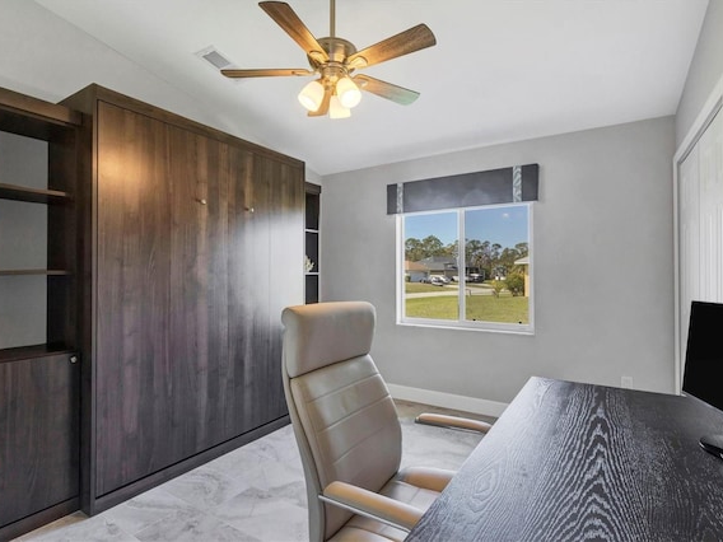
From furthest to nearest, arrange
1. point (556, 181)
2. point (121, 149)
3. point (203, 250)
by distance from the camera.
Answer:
point (556, 181) → point (203, 250) → point (121, 149)

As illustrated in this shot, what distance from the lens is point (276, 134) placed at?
3.85 m

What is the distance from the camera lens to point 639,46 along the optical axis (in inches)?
90.3

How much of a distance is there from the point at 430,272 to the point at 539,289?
107 cm

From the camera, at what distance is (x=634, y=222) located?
2991 millimetres

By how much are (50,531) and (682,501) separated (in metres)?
2.74

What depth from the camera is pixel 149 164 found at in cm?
249

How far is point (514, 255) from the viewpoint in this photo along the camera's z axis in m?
3.58

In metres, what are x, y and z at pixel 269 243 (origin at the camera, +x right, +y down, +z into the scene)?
(-0.74, -0.22, 3.29)

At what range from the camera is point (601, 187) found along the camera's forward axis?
311 centimetres

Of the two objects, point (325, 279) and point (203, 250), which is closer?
point (203, 250)

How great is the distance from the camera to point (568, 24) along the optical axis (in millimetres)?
2205

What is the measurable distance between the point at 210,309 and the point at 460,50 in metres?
2.36

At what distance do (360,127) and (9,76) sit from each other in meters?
2.38

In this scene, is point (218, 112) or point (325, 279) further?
point (325, 279)

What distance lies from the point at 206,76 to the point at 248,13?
0.84 meters

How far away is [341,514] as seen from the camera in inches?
51.9

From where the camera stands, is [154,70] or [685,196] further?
[154,70]

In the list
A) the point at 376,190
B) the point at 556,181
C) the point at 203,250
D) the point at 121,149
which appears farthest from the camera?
the point at 376,190

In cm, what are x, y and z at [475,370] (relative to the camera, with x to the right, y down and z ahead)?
(104, 91, 367)

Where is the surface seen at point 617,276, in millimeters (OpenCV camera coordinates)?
(1975, 44, 3059)

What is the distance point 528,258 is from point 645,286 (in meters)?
0.87

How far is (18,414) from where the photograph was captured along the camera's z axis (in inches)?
81.9
